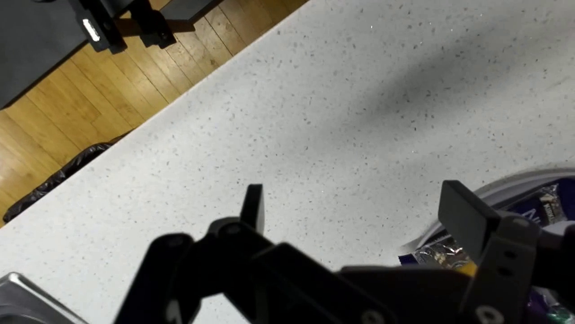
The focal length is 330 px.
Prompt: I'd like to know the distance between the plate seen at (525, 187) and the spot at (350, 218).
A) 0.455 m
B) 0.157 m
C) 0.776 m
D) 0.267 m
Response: B) 0.157 m

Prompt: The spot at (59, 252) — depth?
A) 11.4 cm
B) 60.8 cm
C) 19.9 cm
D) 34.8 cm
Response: D) 34.8 cm

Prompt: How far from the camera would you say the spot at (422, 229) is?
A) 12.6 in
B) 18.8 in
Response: A) 12.6 in

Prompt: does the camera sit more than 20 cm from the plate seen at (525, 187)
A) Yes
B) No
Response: A) Yes

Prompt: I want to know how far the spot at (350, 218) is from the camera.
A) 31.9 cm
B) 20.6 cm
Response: A) 31.9 cm

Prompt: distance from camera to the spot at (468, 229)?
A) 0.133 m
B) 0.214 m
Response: A) 0.133 m

